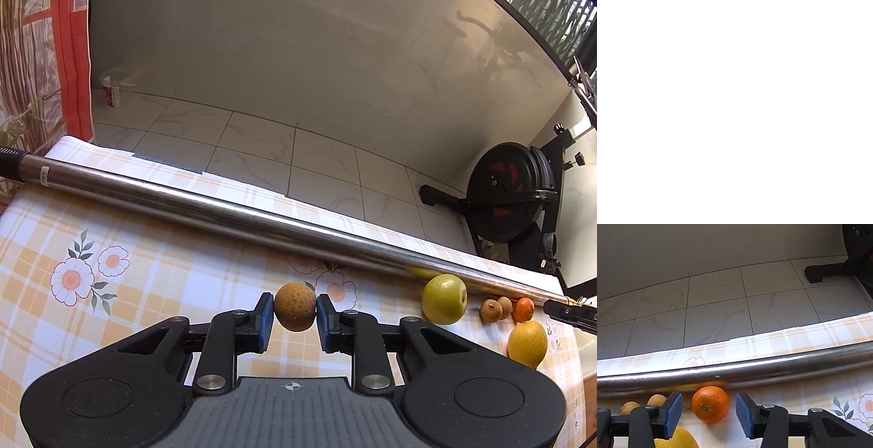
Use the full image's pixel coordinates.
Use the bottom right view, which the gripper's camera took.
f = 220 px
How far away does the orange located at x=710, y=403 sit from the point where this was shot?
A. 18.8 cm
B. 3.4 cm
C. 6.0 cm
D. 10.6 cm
A
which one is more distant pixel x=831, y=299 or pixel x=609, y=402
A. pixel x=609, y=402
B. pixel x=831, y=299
B
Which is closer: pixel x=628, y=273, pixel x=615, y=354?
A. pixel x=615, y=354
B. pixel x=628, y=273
A
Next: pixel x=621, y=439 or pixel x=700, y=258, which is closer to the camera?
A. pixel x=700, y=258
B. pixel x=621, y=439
B
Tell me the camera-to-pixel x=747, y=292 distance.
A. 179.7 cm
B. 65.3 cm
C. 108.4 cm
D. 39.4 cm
C
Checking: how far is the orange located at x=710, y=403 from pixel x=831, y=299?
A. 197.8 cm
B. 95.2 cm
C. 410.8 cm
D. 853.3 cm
B
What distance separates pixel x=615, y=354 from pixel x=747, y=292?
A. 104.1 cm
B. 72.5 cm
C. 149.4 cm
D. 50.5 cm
B
